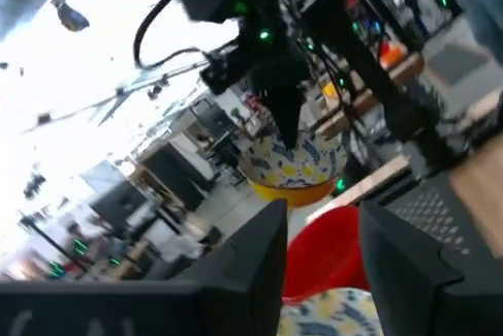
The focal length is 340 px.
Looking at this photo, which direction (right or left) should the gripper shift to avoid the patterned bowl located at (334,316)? left
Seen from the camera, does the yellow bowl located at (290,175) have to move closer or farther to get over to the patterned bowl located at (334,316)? closer
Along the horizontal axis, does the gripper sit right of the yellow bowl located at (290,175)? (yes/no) yes
